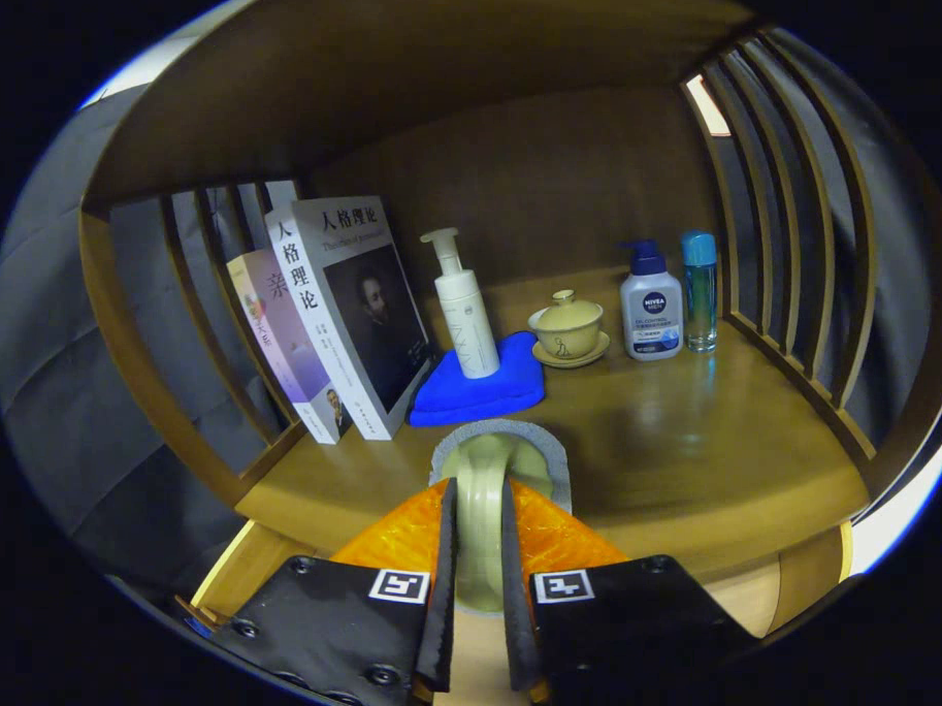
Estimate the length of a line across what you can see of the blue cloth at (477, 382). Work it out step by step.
True size ≈ 13.2 cm
Edge pixels: (415, 400), (541, 365)
Size in the image = √((541 - 415)² + (400 - 365)²) = 131 px
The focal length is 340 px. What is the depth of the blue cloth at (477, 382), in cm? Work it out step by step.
Distance = focal length · true size / size in the image = 340 · 13.2 / 131 = 34.3 cm
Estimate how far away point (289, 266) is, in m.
0.244
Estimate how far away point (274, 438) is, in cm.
31.6
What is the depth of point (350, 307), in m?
0.288
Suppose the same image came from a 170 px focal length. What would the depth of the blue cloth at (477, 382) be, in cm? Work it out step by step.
Distance = focal length · true size / size in the image = 170 · 13.2 / 131 = 17.1 cm
